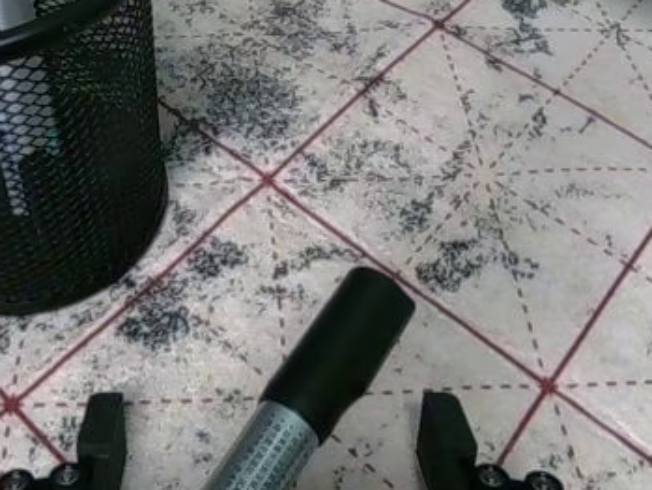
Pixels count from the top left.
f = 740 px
Q1. Compare the depth of the surface at (0, 270) and the surface at (600, 161). Which is farther? Answer in a sentence.
A1. The surface at (600, 161) lies farther out.

Q2. Compare the depth of the marker seen at (290, 416) and the surface at (531, 124). Which is farther? Answer in a sentence.
A2. The surface at (531, 124) lies farther out.

Q3. Compare the depth of the surface at (19, 214) and the surface at (152, 122). Which is farther? Answer in a sentence.
A3. The surface at (152, 122) lies farther out.

Q4. Compare the depth of the surface at (518, 19) and the surface at (609, 462). Which is farther? Answer in a sentence.
A4. The surface at (518, 19) lies farther out.

Q5. Tell me how far it is between the surface at (0, 270) and the surface at (531, 124). (Unit: millimeters) Tell me briefly.
A5. Estimated: 177mm.

